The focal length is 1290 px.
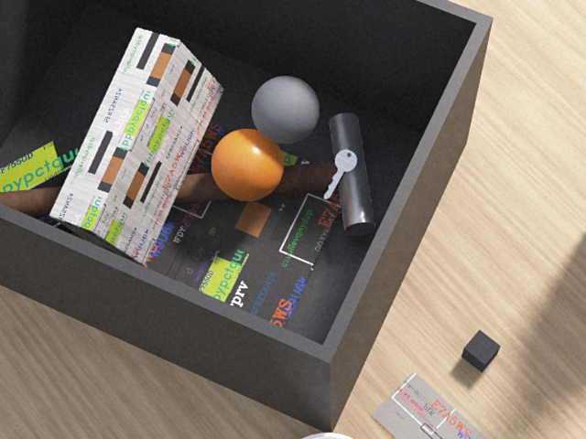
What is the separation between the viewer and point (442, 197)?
116.6 centimetres

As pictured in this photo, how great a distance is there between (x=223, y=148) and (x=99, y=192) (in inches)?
4.97

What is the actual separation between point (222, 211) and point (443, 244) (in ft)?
0.655

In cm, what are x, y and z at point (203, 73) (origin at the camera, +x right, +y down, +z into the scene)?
(-7.4, -12.1, 107.1)

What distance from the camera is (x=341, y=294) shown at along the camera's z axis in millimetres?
1131

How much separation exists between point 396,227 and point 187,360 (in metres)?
0.246

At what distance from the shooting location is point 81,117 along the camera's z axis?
1206 mm

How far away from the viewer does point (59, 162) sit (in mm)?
1146

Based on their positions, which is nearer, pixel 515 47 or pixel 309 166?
pixel 309 166

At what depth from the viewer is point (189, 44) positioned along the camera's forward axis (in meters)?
1.232

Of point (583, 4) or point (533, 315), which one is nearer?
point (533, 315)

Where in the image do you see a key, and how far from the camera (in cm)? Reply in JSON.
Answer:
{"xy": [342, 167], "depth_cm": 112.7}

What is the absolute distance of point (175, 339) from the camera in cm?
103.0

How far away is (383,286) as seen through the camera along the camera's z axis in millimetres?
1006

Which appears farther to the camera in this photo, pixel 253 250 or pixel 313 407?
pixel 253 250

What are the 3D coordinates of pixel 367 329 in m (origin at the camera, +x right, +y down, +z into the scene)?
(0.059, 0.088, 1.024)

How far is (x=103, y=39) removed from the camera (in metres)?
1.237

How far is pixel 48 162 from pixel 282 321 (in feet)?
0.836

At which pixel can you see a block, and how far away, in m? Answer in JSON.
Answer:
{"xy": [481, 350], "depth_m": 1.084}
